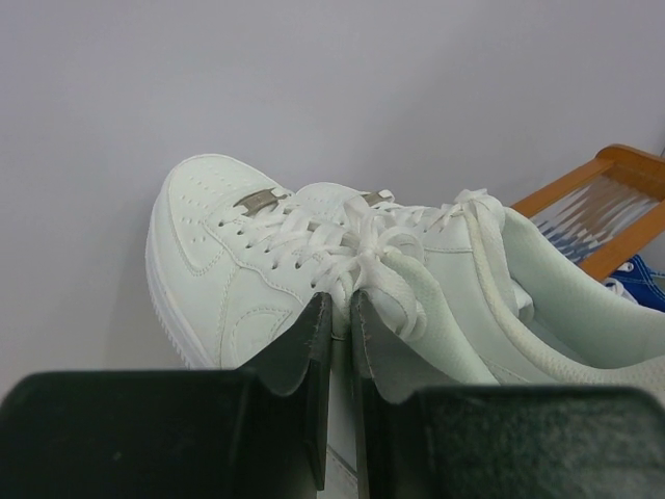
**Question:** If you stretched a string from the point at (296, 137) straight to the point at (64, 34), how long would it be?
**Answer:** Estimated: 6.0 in.

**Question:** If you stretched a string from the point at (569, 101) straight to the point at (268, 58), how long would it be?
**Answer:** Estimated: 14.4 in.

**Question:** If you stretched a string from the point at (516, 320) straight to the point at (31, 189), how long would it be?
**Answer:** Estimated: 11.0 in.

